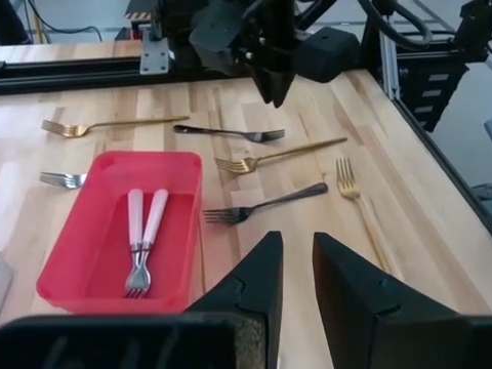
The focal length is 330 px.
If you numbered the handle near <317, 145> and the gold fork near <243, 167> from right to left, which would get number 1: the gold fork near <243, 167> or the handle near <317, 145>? the handle
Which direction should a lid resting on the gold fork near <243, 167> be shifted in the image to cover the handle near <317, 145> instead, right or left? right
